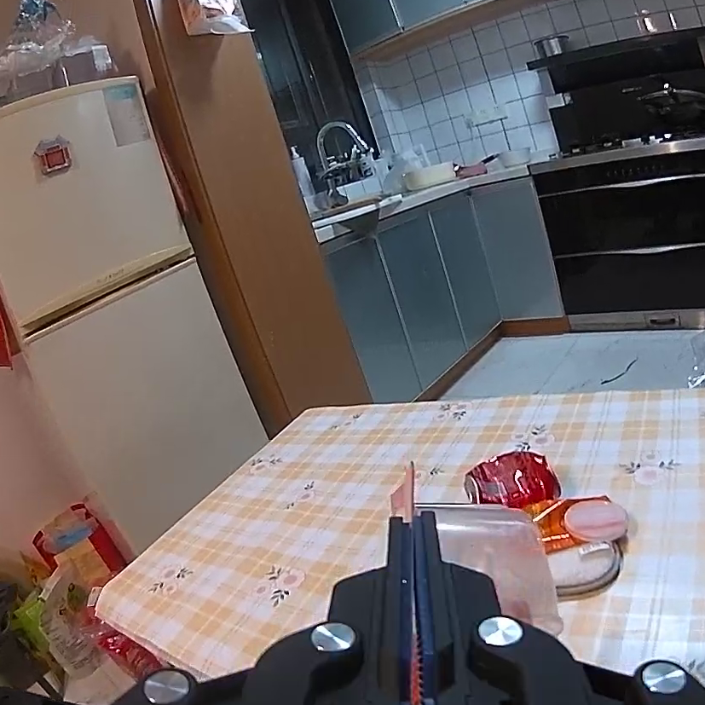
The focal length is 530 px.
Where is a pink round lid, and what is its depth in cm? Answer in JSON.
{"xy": [592, 519], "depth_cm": 49.1}
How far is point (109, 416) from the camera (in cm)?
102.9
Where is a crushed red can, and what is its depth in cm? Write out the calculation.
Location: (517, 481)
Edges: (467, 494), (550, 469)
Size in the image = sqrt((550 - 467)^2 + (494 - 469)^2) = 87 px
True size: about 9.5 cm
Depth = focal length * true size / size in the image = 530 * 9.5 / 87 = 57.9 cm
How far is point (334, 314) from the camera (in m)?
1.49
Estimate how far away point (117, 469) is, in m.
1.05
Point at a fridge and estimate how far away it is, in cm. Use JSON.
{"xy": [129, 361], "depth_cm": 105.2}
